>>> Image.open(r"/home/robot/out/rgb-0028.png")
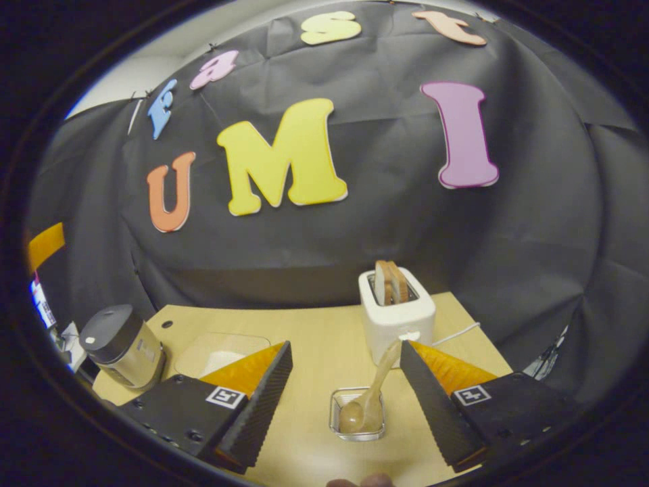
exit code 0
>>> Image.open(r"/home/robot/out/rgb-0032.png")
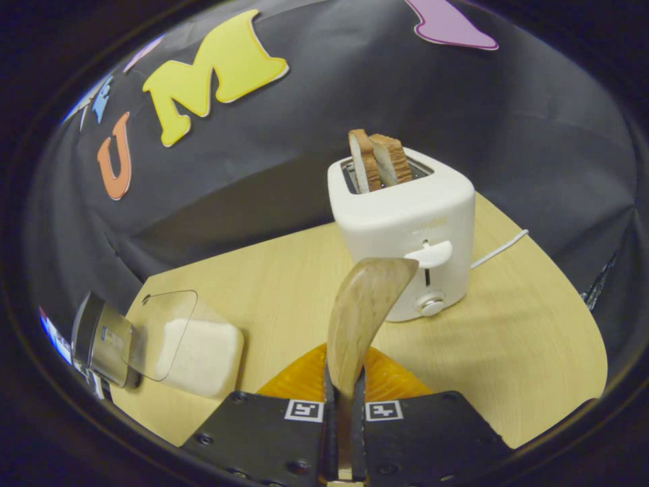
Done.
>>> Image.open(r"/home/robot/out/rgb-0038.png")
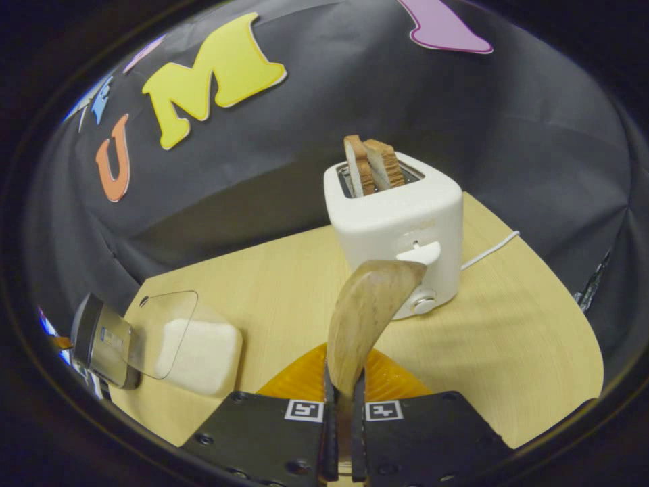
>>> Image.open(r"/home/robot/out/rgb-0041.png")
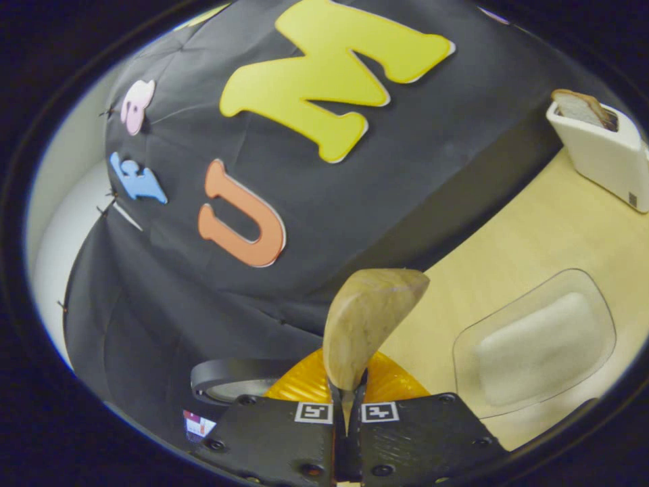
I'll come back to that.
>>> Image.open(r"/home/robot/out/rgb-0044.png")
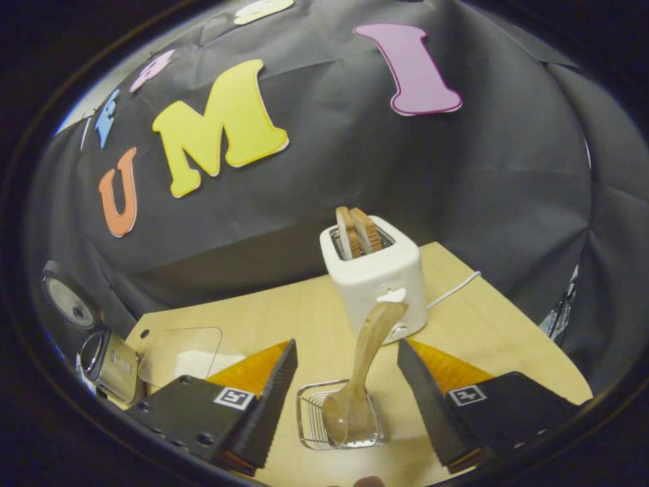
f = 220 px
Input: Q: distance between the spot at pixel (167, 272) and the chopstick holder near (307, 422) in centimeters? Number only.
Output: 64
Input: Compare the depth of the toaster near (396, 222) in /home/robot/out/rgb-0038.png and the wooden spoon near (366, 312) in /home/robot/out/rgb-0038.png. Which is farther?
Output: toaster
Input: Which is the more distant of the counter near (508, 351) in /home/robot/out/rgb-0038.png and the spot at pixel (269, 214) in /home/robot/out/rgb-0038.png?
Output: spot at pixel (269, 214) in /home/robot/out/rgb-0038.png
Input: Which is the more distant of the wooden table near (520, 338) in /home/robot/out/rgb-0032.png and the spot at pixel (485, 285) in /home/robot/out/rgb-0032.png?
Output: spot at pixel (485, 285) in /home/robot/out/rgb-0032.png
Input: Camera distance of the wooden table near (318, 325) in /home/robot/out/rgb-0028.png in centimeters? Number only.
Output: 57
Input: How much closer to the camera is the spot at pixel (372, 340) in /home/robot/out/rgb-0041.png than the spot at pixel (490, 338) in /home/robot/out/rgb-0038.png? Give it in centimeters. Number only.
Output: 8
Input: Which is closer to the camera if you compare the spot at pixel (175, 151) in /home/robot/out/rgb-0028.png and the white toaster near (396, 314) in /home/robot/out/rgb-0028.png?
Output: white toaster near (396, 314) in /home/robot/out/rgb-0028.png
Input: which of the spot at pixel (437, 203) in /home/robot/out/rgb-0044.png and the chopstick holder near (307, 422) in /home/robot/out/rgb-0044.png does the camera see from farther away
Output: spot at pixel (437, 203) in /home/robot/out/rgb-0044.png
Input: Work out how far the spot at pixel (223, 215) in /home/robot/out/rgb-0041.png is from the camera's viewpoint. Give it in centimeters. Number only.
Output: 59
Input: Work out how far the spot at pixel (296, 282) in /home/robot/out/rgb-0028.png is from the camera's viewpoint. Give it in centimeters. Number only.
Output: 63
